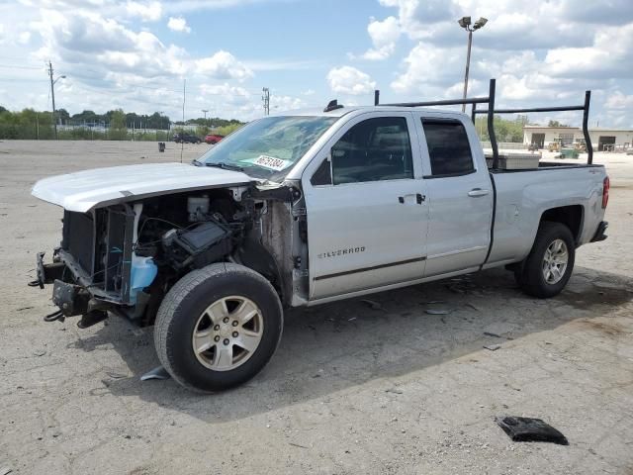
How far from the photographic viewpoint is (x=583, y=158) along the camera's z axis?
51.7 m

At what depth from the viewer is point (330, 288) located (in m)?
4.25

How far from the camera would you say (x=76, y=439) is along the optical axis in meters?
3.14

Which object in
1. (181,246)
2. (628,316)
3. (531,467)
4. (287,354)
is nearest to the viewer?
(531,467)

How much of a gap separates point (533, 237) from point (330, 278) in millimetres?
2611

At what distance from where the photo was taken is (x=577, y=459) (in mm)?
3061

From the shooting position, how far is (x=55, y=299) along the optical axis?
3.83 metres

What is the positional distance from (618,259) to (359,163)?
18.3ft

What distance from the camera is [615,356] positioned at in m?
4.54

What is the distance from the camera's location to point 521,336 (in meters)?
4.90

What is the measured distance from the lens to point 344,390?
12.5 ft

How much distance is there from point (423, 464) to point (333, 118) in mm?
2684

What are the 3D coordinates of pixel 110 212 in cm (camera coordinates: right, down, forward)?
(-144, -18, 385)

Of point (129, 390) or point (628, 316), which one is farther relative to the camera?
point (628, 316)

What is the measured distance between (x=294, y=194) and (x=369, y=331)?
64.9 inches

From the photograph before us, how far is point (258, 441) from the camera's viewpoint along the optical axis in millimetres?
3178

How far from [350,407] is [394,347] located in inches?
43.8

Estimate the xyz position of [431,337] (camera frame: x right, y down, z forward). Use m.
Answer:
(1.01, 0.88, 4.83)

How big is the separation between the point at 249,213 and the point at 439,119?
2062mm

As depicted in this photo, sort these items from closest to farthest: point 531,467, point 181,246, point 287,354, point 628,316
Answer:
1. point 531,467
2. point 181,246
3. point 287,354
4. point 628,316

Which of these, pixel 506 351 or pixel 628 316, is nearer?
pixel 506 351

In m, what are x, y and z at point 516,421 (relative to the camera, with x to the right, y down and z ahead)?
(1.24, 1.14, 3.42)

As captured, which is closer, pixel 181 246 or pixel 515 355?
pixel 181 246
